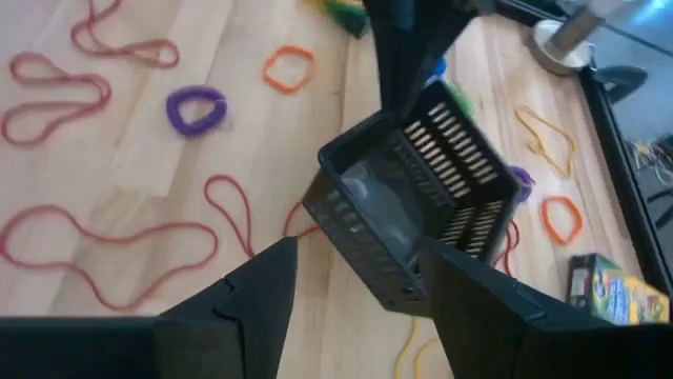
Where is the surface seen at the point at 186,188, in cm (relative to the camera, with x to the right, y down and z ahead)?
(-12.0, -0.2, 27.7)

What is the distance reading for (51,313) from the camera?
0.22m

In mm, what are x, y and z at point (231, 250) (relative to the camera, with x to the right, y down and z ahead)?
(-81, 46, 269)

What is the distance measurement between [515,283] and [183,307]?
7.0 centimetres

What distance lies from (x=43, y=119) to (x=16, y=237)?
9.5cm

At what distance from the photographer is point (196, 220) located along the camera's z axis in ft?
0.88

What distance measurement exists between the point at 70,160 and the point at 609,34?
3.58 metres

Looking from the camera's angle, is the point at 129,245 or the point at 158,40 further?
the point at 158,40

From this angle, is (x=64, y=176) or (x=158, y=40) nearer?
(x=64, y=176)

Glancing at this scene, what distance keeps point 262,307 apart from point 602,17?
2.000 feet

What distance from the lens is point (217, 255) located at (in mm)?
264

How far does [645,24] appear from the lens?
113.57 inches

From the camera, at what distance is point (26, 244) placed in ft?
0.75

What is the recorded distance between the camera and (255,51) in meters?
0.36

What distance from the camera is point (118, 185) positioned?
262 millimetres

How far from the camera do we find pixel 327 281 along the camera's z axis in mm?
282

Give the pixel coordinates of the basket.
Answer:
(409, 211)

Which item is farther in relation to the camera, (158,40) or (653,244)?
(653,244)
